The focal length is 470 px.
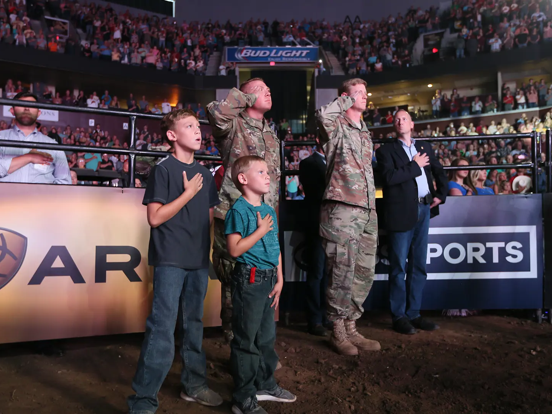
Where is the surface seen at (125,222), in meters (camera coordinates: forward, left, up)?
(3.50, 1.14, -0.12)

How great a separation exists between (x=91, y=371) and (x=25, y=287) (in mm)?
751

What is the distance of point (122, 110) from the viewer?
12.7 feet

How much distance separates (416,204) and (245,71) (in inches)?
897

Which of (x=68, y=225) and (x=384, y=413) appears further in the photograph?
(x=68, y=225)

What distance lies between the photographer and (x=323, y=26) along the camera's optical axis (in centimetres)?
2895

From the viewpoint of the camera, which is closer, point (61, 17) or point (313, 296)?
point (313, 296)

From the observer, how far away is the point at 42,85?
20.1 m

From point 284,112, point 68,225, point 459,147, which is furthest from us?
point 284,112

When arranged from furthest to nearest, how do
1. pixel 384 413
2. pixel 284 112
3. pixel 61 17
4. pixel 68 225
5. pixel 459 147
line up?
pixel 284 112, pixel 61 17, pixel 459 147, pixel 68 225, pixel 384 413

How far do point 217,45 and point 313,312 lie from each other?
2454 centimetres

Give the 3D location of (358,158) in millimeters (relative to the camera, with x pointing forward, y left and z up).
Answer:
(3670, -632, 370)

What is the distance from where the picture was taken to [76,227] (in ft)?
11.0

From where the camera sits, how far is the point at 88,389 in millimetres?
2667

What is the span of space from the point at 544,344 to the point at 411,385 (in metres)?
1.57

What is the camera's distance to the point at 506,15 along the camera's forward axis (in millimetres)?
22826

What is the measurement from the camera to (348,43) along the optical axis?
88.9ft

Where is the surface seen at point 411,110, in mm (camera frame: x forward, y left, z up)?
(25599, -7215, 5160)

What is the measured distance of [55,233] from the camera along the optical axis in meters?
3.27

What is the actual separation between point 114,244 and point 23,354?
1.00 meters

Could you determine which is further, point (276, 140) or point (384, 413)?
point (276, 140)

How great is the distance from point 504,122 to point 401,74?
18.5 feet

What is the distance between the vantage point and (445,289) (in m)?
4.55
